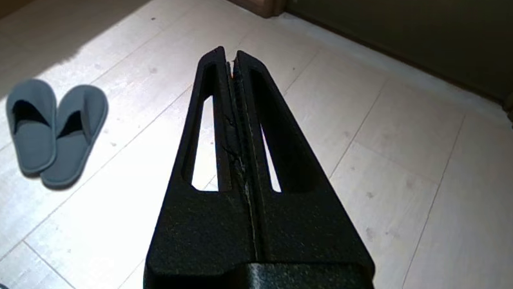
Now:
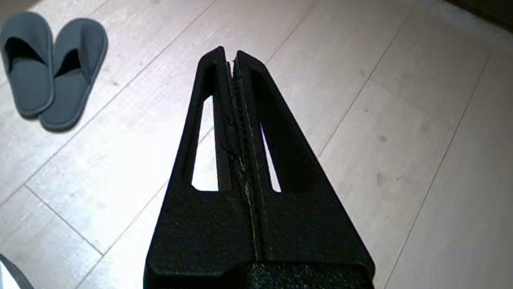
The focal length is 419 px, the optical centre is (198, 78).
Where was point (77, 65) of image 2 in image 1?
[78, 127]
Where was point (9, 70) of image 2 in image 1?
[15, 131]
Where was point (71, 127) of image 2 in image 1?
[71, 185]
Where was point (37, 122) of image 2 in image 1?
[38, 180]
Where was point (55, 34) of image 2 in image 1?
[58, 99]
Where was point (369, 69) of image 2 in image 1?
[353, 130]
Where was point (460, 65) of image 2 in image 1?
[437, 126]
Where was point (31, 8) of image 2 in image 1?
[38, 76]
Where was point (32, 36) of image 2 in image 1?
[38, 100]
